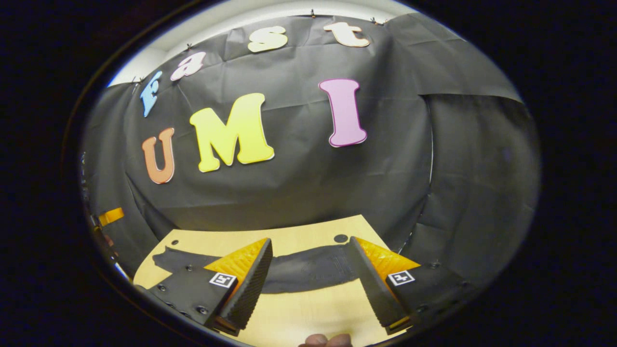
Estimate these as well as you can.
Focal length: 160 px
[INFO] distance from point 272,197 to the dark jeans located at 303,272: 34.7 cm
[INFO] distance from point 185,207 to the round grommet located at 340,238: 76.5 cm
[INFO] distance from point 390,77 to point 313,254: 85.1 cm
[INFO] distance from point 238,169 to point 378,269: 58.6 cm
